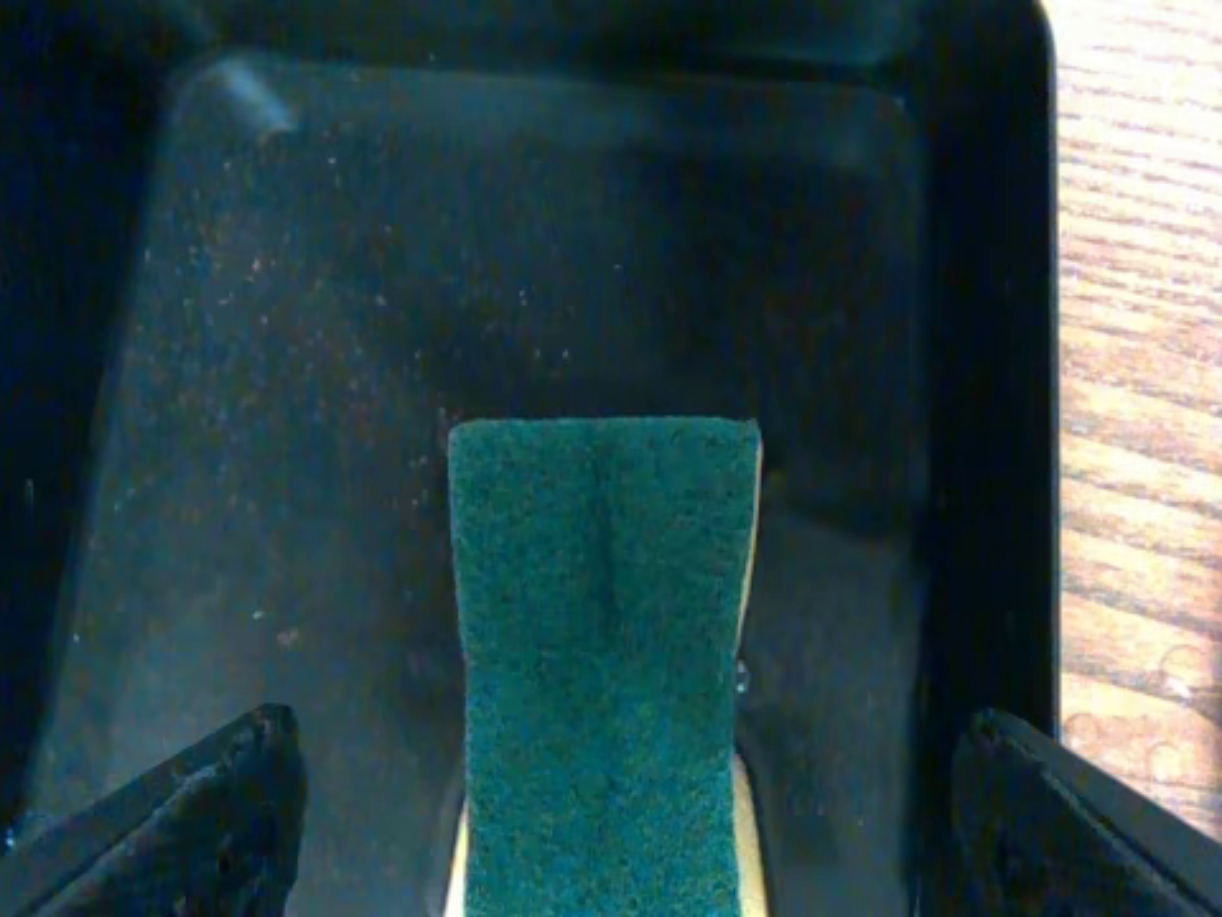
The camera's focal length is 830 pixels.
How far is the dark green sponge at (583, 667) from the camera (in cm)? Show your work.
Actual size ≈ 4.4 cm
Edge pixels: (467, 667), (731, 667)
Size in the image = 731 - 467 = 264 px
Depth = focal length * actual size / size in the image = 830 * 4.4 / 264 = 13.8 cm
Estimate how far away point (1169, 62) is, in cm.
19.0
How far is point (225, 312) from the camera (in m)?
0.18
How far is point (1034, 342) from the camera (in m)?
0.14
